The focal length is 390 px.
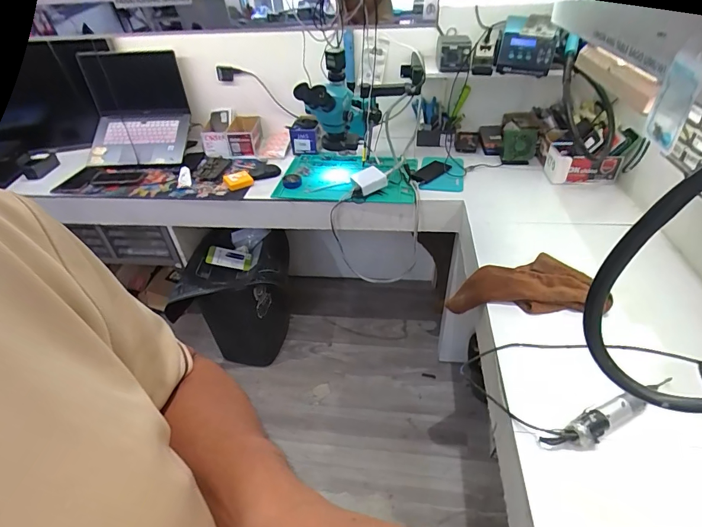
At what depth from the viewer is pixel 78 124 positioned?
133.3cm

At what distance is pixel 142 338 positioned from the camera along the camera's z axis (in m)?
0.277

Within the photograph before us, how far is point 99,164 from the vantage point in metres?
1.287

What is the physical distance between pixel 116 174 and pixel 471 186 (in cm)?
114.2

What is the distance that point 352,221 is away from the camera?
3.963 ft

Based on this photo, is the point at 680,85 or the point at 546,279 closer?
the point at 680,85

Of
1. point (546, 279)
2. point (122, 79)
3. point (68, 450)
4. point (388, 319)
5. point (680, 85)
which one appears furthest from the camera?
point (388, 319)

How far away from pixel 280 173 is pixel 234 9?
1128 mm

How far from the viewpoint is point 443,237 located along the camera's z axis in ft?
5.470

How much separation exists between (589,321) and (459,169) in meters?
0.909

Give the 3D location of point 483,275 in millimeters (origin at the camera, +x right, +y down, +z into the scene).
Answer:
(295, 27, 867)

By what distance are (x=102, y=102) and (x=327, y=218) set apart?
81.5 cm

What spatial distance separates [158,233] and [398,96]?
3.120ft

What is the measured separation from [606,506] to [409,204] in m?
0.806

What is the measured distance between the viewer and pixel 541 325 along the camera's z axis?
80.4cm

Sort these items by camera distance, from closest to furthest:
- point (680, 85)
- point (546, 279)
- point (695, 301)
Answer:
point (680, 85), point (546, 279), point (695, 301)

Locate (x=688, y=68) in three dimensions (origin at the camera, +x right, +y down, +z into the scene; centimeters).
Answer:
(43.2, -24.9, 49.8)

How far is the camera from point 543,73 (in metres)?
1.079

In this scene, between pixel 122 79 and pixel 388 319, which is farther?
pixel 388 319

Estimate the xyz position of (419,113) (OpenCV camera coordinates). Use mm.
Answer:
(218, -477, 1236)

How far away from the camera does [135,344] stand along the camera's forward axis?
0.270 meters

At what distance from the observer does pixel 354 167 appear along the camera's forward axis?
126.5 cm

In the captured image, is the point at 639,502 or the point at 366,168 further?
the point at 366,168
